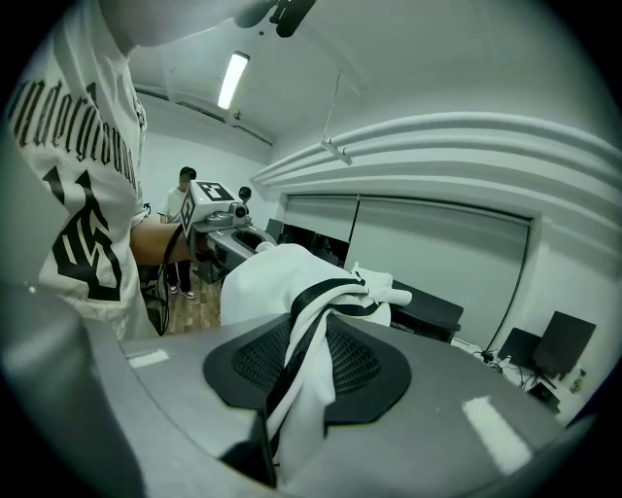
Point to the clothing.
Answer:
(294, 378)

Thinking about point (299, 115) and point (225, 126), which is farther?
point (225, 126)

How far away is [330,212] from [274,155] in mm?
2254

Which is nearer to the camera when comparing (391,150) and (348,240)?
(391,150)

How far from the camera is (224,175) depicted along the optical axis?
276.8 cm

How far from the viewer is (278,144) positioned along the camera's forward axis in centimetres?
298.6

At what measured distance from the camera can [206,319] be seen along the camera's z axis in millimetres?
1349

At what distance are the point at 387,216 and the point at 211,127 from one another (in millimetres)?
3864

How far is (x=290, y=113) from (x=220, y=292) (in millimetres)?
3271

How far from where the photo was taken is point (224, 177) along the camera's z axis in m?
2.774

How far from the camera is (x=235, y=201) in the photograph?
0.214m

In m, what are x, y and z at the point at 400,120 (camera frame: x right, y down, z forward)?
(0.529, -0.744, 0.635)

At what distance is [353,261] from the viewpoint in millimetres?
1721

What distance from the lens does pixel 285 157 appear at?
8.669ft

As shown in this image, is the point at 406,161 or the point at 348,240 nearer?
the point at 406,161

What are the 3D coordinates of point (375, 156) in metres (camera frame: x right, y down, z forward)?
(0.631, -0.883, 1.263)

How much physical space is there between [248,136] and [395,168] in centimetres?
341.9

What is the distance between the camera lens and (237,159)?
2.859 m
